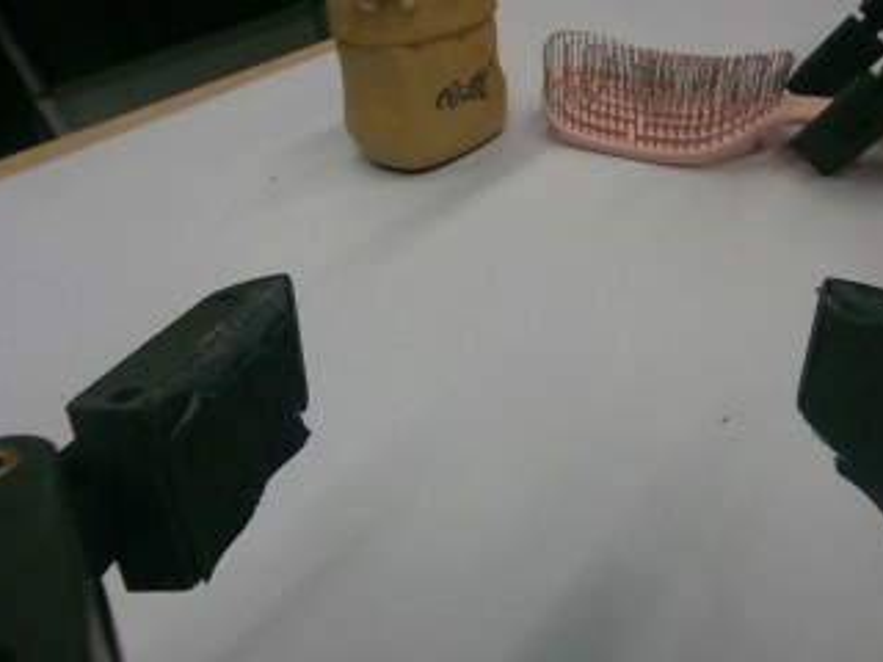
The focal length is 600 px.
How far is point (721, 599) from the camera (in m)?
0.13
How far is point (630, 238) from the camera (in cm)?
24.0
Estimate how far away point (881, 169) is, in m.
0.26
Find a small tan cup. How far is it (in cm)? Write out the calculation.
Pixel: (423, 84)
Edges: (343, 90), (499, 70)
Span in the image = sqrt((499 - 343)**2 + (90 - 70)**2) = 157 px
Actual span ~ 7.5 cm
Depth = focal length * actual span / span in the image = 600 * 7.5 / 157 = 28.7 cm
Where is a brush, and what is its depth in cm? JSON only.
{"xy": [674, 106], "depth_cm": 28.1}
